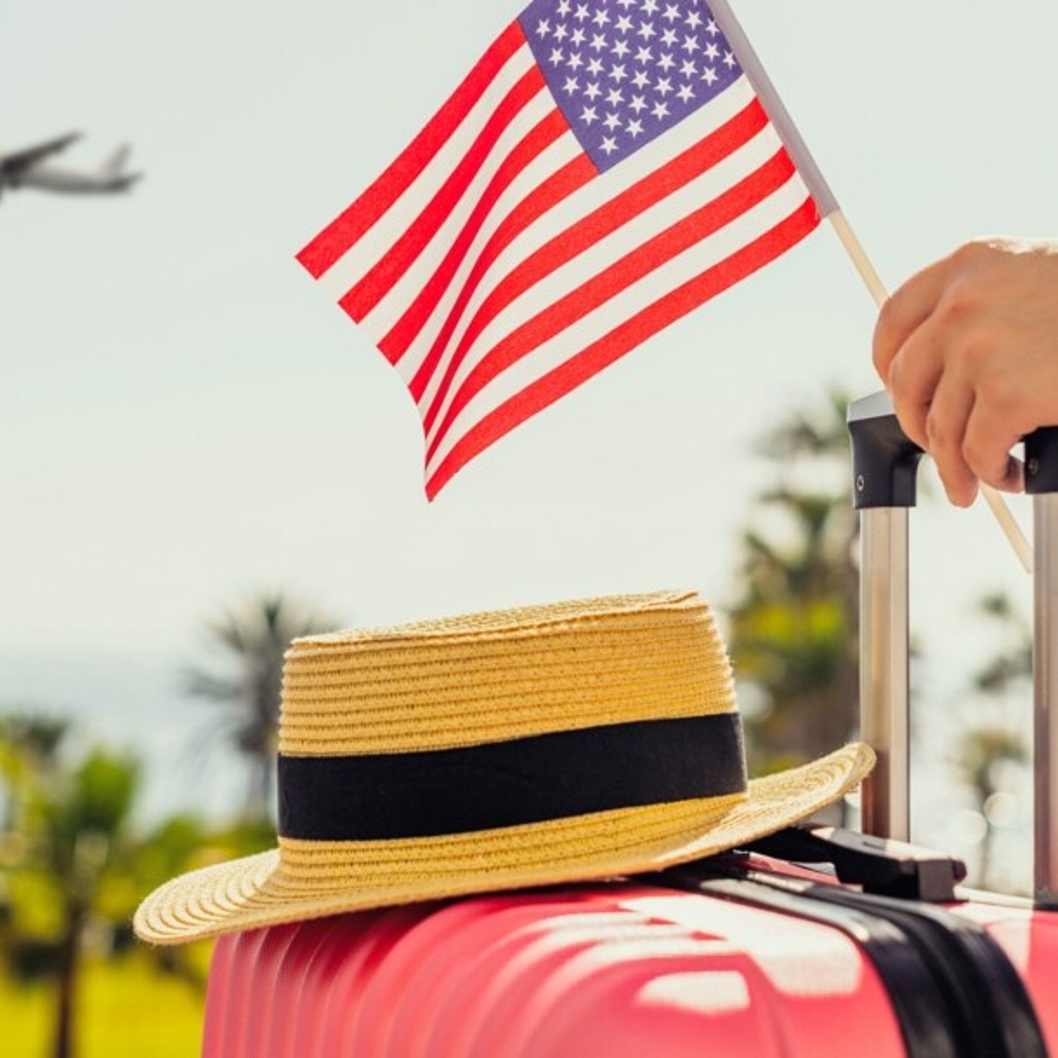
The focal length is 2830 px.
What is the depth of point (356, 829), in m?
1.203
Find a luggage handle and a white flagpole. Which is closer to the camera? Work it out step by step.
Luggage handle: at (869, 861), depth ≈ 115.9 cm
White flagpole: at (880, 300), depth ≈ 142.4 cm
Depths: 115.9 < 142.4
Closer: luggage handle
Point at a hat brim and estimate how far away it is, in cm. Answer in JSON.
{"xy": [498, 857], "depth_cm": 116.6}
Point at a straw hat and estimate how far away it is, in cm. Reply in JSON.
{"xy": [500, 764], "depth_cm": 117.9}
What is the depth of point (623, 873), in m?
1.147
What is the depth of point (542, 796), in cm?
117.3
